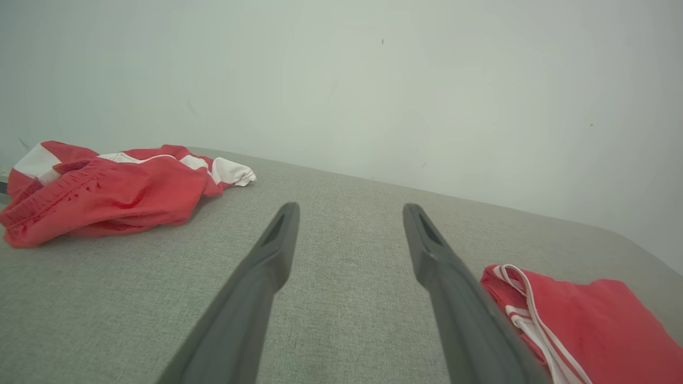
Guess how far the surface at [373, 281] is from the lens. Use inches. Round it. 10 in.
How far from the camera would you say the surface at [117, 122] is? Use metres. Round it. 0.61 m.
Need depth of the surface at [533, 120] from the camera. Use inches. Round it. 24 in.
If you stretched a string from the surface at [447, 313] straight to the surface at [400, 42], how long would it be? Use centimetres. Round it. 61 cm.
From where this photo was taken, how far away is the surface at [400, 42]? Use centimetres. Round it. 54 cm.
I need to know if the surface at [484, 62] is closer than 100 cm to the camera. Yes.
